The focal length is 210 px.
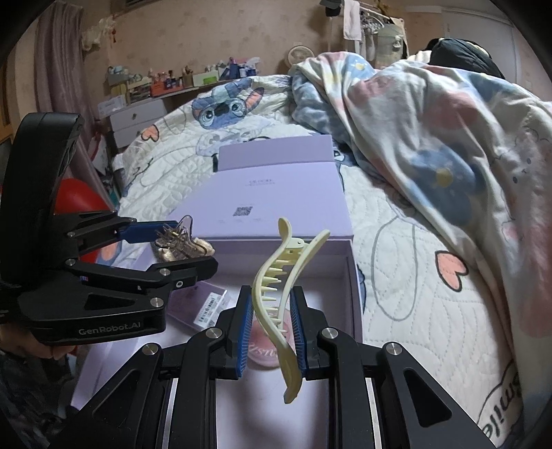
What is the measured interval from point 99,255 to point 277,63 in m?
1.866

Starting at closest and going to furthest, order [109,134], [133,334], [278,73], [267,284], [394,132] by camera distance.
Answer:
[133,334] → [267,284] → [394,132] → [109,134] → [278,73]

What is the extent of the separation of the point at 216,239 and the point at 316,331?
0.147 metres

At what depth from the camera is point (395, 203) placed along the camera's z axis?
0.932 ft

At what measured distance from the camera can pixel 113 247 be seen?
0.890ft

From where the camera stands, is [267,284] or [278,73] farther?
[278,73]

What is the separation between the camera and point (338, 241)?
17.5 centimetres

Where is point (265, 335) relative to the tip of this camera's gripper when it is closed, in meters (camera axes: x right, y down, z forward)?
(-0.007, 0.048, 0.039)

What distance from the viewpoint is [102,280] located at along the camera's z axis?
0.088 meters

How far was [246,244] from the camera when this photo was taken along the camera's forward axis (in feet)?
0.645

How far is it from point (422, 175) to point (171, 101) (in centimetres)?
155.3

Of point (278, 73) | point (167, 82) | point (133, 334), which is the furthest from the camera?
point (278, 73)

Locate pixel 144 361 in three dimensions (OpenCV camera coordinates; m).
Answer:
(-0.043, 0.042, 0.053)

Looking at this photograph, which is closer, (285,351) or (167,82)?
(285,351)

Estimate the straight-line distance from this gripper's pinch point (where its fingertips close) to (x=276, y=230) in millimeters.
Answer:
77

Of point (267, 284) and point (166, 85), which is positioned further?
point (166, 85)

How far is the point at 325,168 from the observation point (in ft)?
1.044

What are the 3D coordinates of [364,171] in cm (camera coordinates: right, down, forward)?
(17.2, -12.1, 35.7)

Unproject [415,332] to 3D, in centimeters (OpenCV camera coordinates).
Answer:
(13.2, 8.9, 14.9)

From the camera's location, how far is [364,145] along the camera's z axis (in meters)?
0.363

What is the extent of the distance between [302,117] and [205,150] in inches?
11.00

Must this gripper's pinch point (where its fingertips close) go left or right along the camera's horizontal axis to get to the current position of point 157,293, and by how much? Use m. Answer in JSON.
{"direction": "left", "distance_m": 0.065}

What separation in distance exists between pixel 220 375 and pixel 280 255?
0.079 metres

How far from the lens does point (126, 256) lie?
26.1 cm

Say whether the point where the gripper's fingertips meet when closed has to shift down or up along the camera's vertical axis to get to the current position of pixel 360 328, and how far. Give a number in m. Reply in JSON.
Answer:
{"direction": "down", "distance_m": 0.023}

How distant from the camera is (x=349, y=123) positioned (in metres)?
0.408

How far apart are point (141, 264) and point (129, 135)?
1.375m
